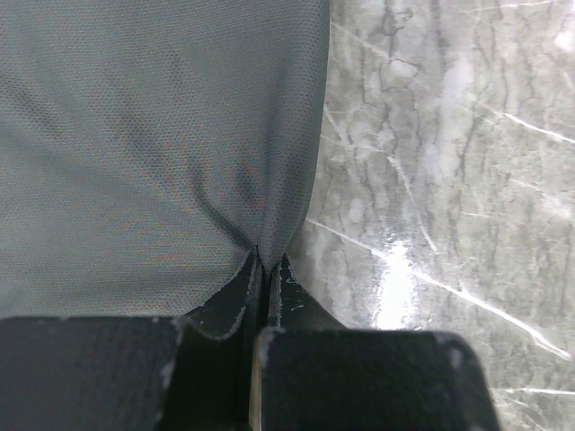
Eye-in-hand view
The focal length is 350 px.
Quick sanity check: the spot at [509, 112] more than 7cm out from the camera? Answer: Yes.
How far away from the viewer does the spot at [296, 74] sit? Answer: 13.4cm.
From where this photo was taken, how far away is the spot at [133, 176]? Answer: 15.5cm.
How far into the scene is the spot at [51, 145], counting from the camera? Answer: 15.7cm.
